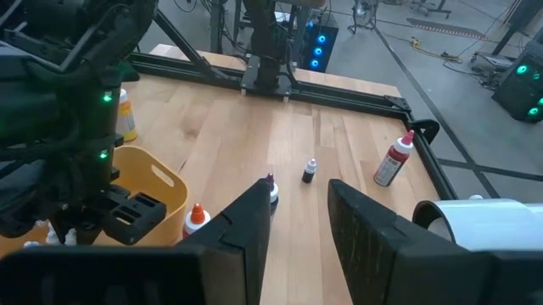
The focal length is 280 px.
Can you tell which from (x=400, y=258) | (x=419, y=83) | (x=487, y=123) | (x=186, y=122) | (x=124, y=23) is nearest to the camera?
(x=400, y=258)

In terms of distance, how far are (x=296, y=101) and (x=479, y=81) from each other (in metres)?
3.814

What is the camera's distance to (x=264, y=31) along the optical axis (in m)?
0.559

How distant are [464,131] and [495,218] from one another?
8.619ft

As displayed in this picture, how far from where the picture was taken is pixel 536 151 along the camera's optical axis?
2.370 metres

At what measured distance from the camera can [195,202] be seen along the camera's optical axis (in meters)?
0.425

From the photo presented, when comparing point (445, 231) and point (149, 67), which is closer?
point (445, 231)

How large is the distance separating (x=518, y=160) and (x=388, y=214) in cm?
293.2

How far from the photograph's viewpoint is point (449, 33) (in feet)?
13.624

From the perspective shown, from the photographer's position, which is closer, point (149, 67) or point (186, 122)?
point (186, 122)

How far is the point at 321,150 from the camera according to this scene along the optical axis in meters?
0.570

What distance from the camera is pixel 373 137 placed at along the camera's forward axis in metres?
0.634

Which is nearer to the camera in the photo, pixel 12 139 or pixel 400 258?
pixel 400 258

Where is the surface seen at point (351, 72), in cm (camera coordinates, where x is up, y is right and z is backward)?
(87.7, 88.3, -301.7)

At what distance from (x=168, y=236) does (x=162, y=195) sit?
0.307ft

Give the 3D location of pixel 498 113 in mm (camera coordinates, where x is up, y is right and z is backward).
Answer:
(408, 2370, -2840)

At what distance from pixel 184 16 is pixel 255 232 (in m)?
3.576

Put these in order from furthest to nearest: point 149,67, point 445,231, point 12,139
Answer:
point 149,67
point 445,231
point 12,139

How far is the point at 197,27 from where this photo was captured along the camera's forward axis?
294.5 centimetres

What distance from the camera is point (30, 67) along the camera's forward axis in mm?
176

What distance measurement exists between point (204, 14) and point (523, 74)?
11.684ft

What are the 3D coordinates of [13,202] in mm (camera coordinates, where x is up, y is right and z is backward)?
(-36, -180, -191)

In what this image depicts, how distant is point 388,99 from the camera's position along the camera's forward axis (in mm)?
740
